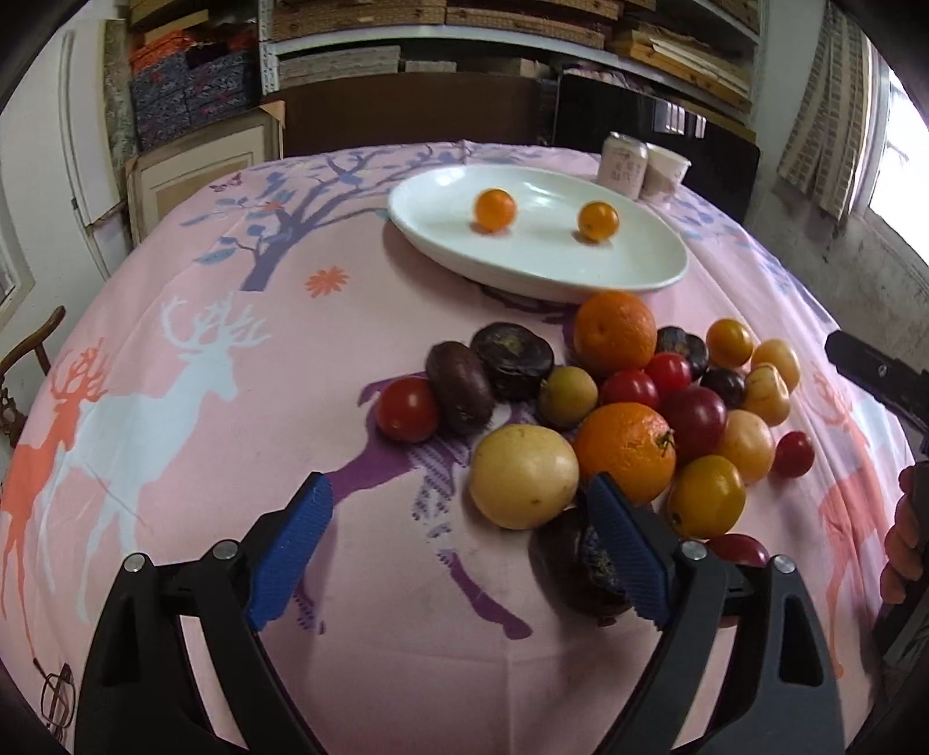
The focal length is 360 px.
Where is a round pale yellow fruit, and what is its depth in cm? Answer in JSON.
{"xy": [524, 467], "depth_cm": 11.6}
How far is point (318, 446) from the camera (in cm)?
15.2
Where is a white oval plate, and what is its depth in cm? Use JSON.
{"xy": [537, 258], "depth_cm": 25.7}
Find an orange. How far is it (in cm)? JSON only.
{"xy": [627, 441], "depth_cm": 12.2}
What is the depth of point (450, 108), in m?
0.872
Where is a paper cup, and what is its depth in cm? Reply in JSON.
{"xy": [666, 171], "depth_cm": 36.4}
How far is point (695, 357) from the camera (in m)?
0.180
